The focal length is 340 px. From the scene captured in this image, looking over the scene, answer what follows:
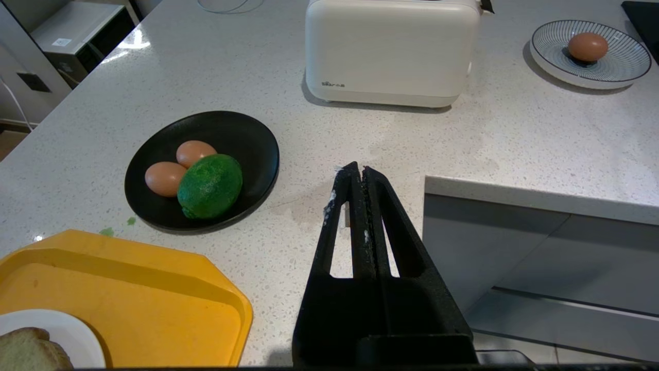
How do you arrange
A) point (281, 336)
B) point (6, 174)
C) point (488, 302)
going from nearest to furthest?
point (281, 336)
point (6, 174)
point (488, 302)

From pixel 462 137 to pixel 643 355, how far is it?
3.140ft

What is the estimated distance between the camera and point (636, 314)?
2.421 ft

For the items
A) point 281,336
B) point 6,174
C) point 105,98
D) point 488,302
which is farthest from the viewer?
point 488,302

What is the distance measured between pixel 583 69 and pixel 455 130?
276 mm

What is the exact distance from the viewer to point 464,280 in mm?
749

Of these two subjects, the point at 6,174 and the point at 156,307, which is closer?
the point at 156,307

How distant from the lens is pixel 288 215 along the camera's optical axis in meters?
0.413

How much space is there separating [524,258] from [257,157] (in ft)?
1.685

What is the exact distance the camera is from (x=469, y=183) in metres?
0.450

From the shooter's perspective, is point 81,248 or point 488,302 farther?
point 488,302

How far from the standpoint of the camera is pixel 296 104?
528 millimetres

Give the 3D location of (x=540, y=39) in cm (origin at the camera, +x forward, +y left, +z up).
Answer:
(61.1, -38.2, 27.3)

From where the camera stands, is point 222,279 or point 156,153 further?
point 156,153

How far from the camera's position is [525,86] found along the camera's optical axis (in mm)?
559

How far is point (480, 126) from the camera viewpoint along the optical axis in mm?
509

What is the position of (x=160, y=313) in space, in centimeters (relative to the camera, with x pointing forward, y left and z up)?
(34.7, 17.9, -13.0)

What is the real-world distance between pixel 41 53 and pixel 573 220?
1622mm

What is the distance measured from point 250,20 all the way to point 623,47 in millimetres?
680

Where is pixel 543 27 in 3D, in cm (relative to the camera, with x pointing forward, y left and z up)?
(62.0, -39.3, 29.9)

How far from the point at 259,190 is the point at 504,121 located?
0.384m

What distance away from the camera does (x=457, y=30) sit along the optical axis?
15.84 inches

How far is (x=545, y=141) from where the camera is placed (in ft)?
1.611
